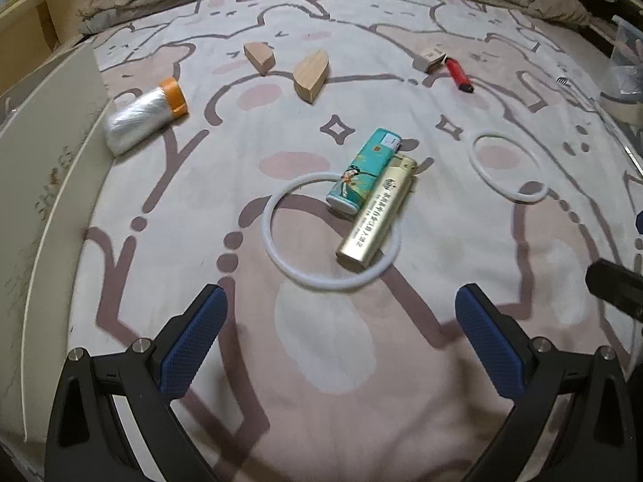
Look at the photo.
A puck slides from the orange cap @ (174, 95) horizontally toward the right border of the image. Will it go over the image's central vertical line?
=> yes
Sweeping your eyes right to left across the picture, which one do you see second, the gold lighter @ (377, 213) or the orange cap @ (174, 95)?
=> the orange cap
